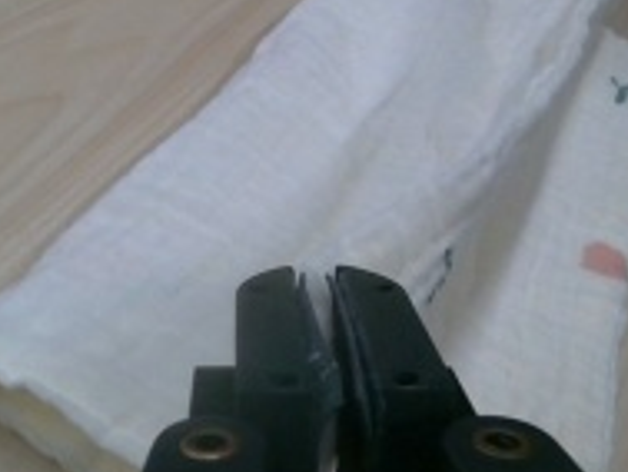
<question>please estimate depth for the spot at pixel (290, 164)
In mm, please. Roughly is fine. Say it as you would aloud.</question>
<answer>Two hundred eight millimetres.</answer>
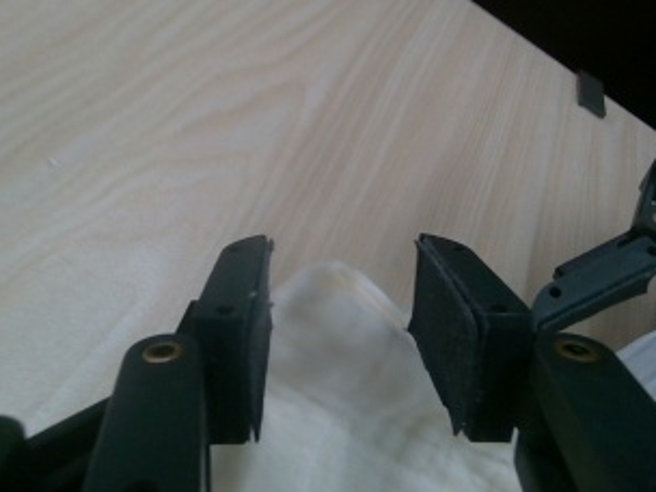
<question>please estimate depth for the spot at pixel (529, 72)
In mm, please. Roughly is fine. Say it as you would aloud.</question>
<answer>Three hundred seventeen millimetres.</answer>
